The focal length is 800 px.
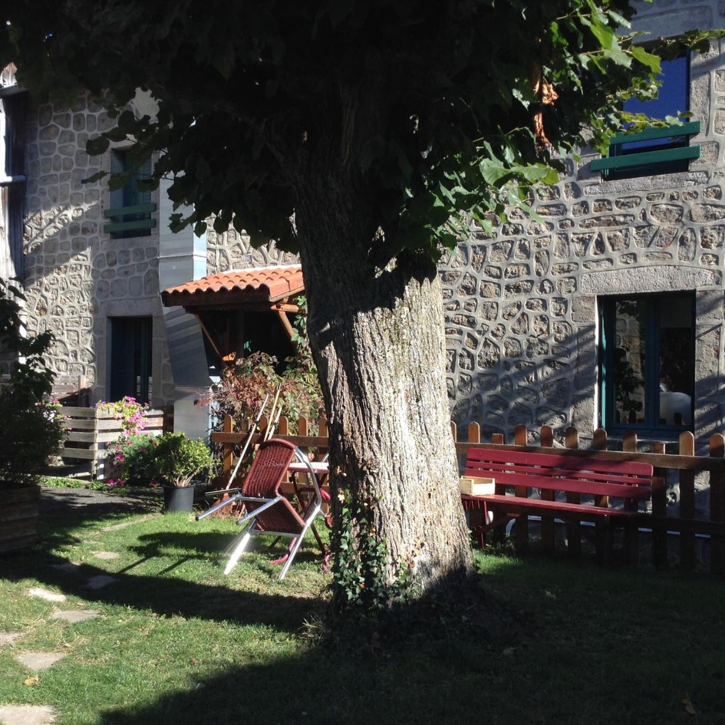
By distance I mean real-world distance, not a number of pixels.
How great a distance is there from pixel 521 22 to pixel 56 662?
3.97 metres

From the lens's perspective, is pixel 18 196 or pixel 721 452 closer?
pixel 721 452

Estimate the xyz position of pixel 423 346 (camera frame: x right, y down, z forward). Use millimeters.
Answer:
(340, -89, 4434)

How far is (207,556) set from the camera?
21.3ft

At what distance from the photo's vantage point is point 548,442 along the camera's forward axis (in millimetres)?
6859

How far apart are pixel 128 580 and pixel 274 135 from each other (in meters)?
3.39

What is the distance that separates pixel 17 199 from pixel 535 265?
8.58 meters

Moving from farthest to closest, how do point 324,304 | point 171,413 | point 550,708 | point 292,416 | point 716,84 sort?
1. point 171,413
2. point 292,416
3. point 716,84
4. point 324,304
5. point 550,708

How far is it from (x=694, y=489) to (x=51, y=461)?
6.00 meters

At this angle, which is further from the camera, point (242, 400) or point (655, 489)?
point (242, 400)

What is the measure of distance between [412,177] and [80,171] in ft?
30.8

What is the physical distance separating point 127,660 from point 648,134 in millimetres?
6523

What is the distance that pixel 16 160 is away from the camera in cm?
1256

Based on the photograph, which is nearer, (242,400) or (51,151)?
(242,400)

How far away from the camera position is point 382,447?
14.0 ft

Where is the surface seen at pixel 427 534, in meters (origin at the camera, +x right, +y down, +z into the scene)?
(0.35, 0.93, 4.32)

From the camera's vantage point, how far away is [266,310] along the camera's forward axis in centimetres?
1002

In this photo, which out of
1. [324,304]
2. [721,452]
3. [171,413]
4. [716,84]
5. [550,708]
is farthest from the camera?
[171,413]

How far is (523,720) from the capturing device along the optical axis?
133 inches

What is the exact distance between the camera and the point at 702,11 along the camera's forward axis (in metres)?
7.44

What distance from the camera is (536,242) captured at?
27.4ft

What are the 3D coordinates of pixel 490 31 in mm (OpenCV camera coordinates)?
(582, -1502, 3639)

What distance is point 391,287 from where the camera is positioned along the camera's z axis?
4355 mm
